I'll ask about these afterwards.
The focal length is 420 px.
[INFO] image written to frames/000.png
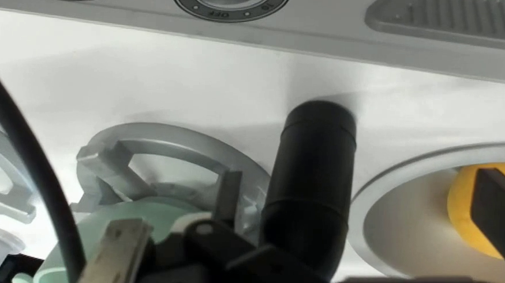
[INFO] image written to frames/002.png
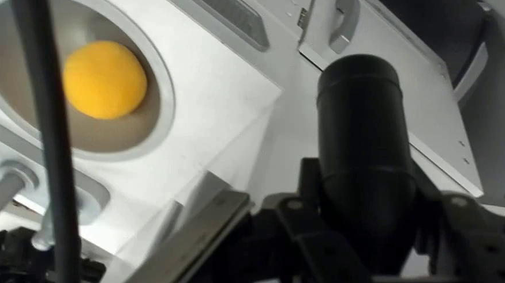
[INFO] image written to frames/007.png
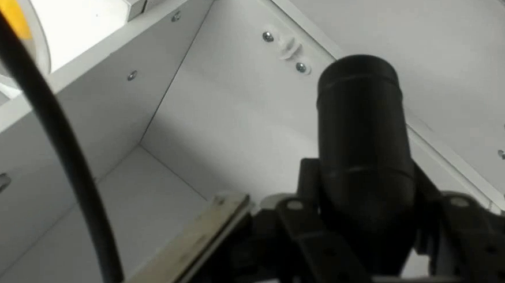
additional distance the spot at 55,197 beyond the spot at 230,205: 22 centimeters
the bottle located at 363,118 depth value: 15 centimeters
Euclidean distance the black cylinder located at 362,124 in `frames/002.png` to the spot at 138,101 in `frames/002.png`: 25 centimeters
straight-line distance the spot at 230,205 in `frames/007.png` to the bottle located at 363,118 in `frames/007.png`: 6 centimeters
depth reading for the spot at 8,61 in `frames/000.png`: 22 centimeters
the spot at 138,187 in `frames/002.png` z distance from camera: 40 centimeters
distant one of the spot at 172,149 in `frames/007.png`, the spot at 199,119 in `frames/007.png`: The spot at 172,149 in `frames/007.png`
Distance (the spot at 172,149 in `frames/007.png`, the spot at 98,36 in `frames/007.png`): 22 centimeters
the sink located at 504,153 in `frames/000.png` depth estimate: 18 centimeters
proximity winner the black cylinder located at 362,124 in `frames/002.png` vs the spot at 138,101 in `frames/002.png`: The black cylinder located at 362,124 in `frames/002.png`
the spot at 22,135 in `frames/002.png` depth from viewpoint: 39 centimeters
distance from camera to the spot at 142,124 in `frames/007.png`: 43 centimeters
